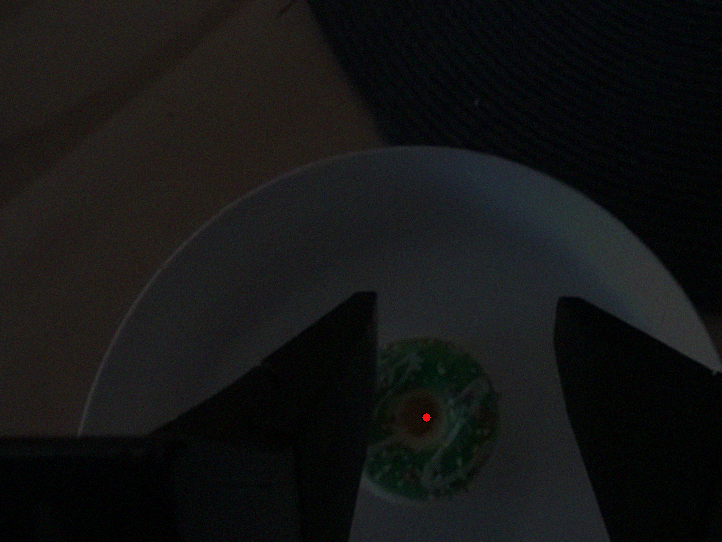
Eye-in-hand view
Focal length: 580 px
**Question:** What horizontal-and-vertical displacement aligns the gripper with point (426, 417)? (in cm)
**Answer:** left by 1.0, down by 5.8

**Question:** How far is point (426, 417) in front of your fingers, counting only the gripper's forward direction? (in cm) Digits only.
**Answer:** 4.8

